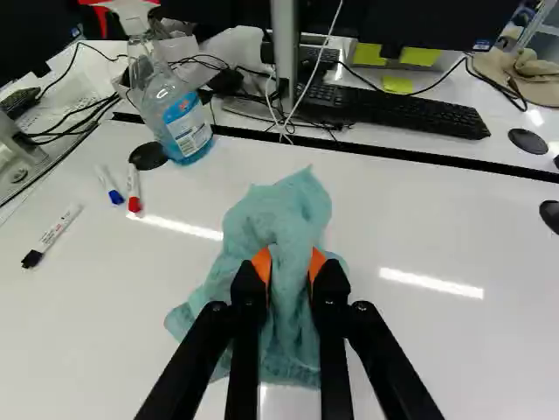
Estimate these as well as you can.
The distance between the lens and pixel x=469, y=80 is 60.3 centimeters.
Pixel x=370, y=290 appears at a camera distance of 30.1 centimeters.
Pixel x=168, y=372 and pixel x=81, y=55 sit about 120.0 centimeters from each other.
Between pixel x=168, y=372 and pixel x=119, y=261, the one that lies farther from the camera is pixel x=119, y=261.
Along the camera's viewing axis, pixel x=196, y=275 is 31.4 centimeters out.
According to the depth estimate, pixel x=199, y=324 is 11.1 centimeters from the camera.
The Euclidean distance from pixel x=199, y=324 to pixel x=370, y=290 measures 25.8 centimeters.
